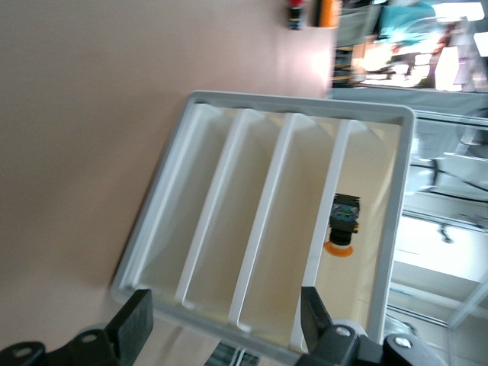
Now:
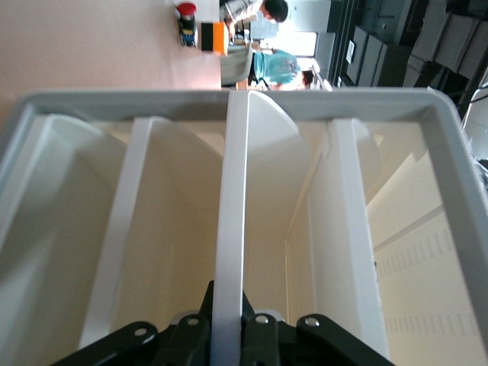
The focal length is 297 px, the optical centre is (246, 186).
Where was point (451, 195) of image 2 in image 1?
[397, 171]
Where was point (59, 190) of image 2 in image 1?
[201, 142]
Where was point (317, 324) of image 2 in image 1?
on the gripper
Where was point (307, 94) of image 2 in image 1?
[328, 104]
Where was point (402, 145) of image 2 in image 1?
[392, 137]
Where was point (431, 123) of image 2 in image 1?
[404, 127]
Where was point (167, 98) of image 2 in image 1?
[255, 100]
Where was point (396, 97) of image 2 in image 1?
[383, 109]
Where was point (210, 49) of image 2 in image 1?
[318, 26]
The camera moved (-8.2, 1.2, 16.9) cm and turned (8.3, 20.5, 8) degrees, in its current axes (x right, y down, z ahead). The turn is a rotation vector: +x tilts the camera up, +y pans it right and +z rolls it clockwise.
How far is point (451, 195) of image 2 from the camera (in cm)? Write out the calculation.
Match in image 1: (397, 171)
Lens distortion: small
Corrected for the turn = (397, 171) rotated by (-8.3, -20.5, -8) degrees = (279, 202)
Parallax in x = 279 - 451 = -172 px
Pixels from centre = 279 - 246 = 33 px
Depth = (focal length * move right - pixels from centre * move ahead) / parallax = (297 * (-8.2) - 33 * 16.9) / (-172) = (-2435.4 - 557.7) / (-172) = -2993.1 / (-172) = 17.4 cm
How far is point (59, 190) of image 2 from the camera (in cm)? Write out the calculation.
Match in image 1: (201, 142)
Lens distortion: small
Corrected for the turn = (201, 142) rotated by (-8.3, -20.5, -8) degrees = (78, 198)
Parallax in x = 78 - 59 = 19 px
Pixels from centre = 78 - 246 = -168 px
Depth = (focal length * move right - pixels from centre * move ahead) / parallax = (297 * (-8.2) - (-168) * 16.9) / 19 = (-2435.4 - (-2839.2)) / 19 = 403.8 / 19 = 21.3 cm
